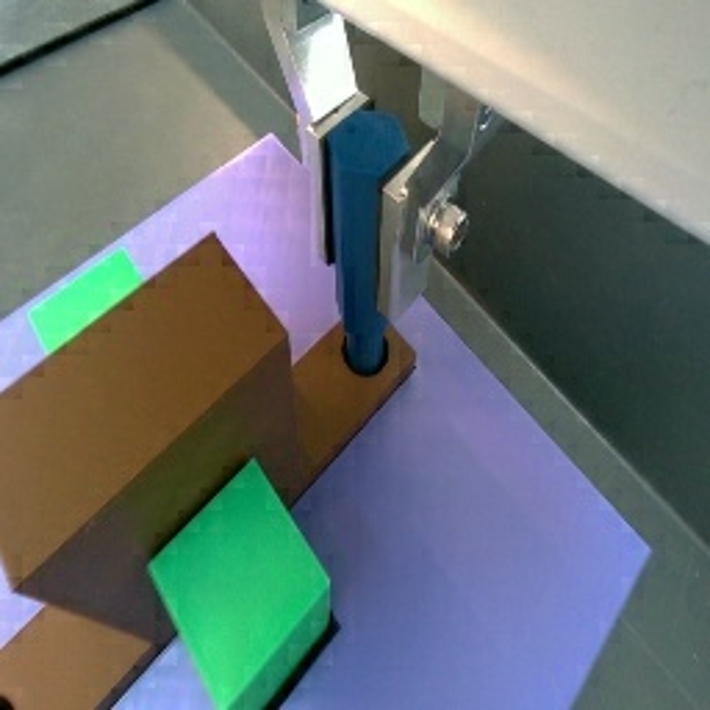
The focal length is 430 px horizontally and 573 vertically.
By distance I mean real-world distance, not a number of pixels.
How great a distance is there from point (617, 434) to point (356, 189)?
0.194m

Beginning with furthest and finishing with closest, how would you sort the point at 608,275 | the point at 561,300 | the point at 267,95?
the point at 267,95, the point at 561,300, the point at 608,275

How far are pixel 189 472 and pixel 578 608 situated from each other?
0.136 metres

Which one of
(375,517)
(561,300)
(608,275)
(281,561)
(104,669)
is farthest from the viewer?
(561,300)

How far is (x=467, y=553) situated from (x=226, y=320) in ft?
0.362

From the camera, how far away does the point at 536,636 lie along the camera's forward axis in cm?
14.6

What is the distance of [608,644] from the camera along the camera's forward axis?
196mm

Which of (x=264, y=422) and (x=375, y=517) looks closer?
(x=264, y=422)

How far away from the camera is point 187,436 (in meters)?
0.089

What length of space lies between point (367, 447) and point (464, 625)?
5.8cm

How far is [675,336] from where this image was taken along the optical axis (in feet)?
0.638

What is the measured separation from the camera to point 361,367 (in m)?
0.171

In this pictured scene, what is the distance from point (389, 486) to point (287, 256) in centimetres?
9.6

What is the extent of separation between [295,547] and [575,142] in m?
0.084

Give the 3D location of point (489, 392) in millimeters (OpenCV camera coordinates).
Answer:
(60, 12, 183)

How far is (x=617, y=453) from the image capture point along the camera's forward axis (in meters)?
0.233

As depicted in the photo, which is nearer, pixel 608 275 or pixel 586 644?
pixel 586 644

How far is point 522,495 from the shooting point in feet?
0.544

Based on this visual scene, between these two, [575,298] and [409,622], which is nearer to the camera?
[409,622]

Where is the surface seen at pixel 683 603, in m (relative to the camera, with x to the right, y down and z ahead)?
(0.160, 0.089, 0.204)

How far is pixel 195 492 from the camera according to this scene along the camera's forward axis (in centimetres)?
10.2

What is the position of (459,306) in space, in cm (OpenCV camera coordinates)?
(6.9, -2.2, 26.6)

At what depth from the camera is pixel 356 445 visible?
0.171 metres
